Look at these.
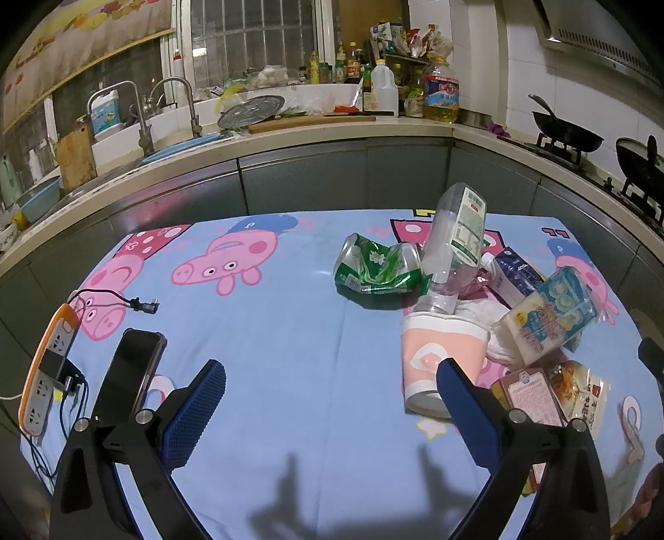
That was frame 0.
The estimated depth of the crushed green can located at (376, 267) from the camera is 313 millimetres.
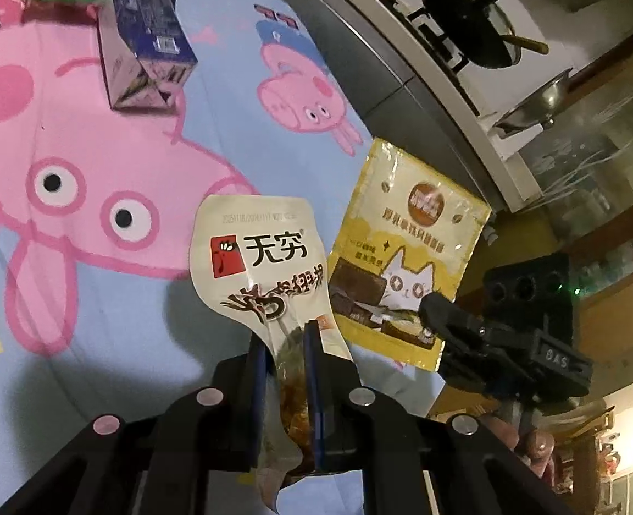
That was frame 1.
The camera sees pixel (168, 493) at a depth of 42 millimetres.
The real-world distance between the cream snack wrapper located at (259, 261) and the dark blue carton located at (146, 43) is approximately 151 millimetres.
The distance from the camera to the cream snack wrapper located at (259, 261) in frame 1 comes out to 121 millimetres.
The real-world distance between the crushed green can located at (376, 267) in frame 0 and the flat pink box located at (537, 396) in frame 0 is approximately 235 millimetres.
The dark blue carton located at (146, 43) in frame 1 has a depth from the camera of 150 millimetres.
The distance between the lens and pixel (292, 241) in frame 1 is 133 millimetres.
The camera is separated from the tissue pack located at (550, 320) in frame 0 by 178 millimetres.
